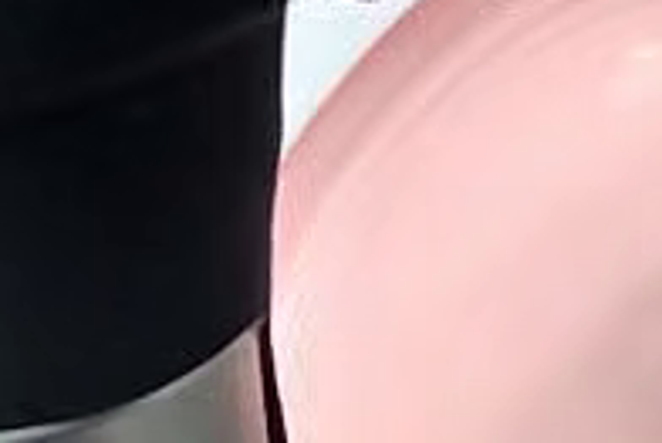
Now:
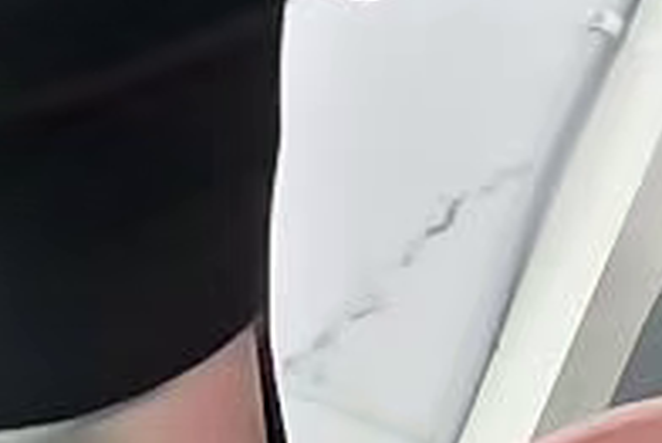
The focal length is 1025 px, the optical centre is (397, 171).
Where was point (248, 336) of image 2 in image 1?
on the gripper
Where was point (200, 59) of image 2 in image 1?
on the gripper
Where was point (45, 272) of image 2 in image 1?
on the gripper
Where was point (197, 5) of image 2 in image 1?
on the gripper
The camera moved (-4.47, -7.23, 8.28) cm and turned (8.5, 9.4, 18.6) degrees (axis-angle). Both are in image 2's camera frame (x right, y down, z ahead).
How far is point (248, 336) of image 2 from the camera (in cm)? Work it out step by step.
Match in image 1: it moves with the camera, so can't triangulate
Estimated depth ~ 6.7 cm
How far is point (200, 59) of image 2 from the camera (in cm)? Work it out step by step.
Match in image 1: it moves with the camera, so can't triangulate
Estimated depth ~ 5.3 cm
